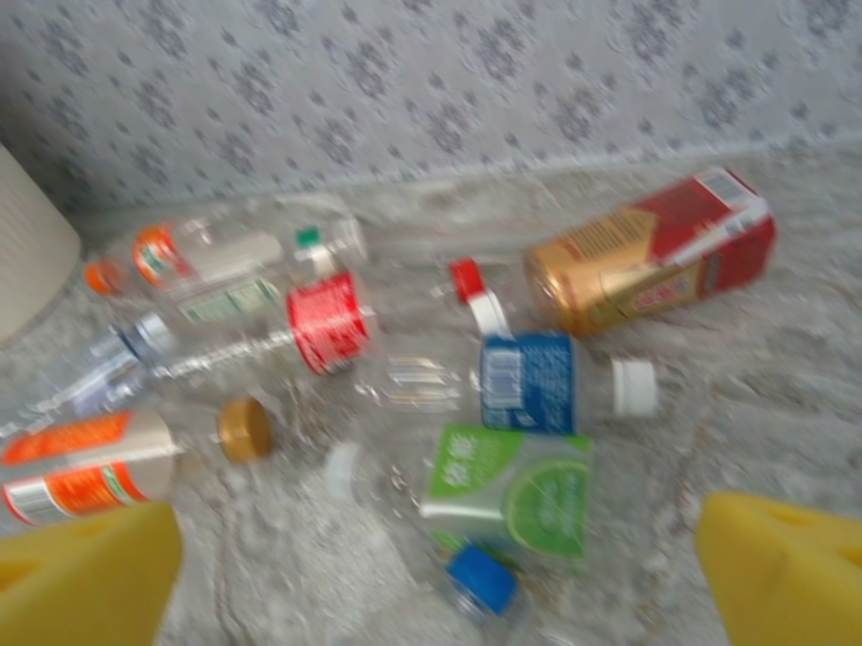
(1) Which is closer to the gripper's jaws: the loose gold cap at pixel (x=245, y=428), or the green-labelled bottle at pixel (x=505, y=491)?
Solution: the green-labelled bottle
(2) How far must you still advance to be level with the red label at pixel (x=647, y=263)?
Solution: 0.219m
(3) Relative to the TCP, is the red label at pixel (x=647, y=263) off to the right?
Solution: yep
